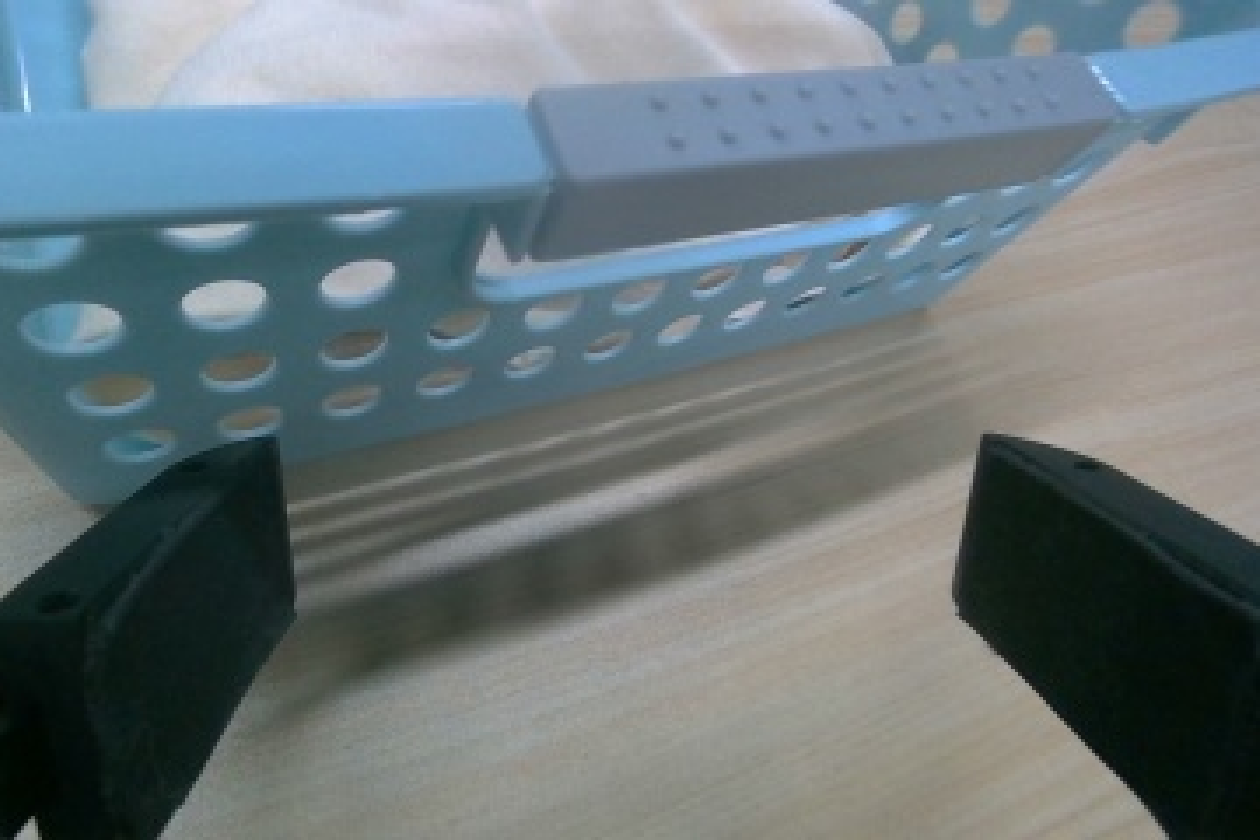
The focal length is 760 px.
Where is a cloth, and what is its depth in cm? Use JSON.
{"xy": [379, 43], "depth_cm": 13.7}
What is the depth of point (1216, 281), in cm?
22.9
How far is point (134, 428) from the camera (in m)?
0.102
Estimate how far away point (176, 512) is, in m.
0.072
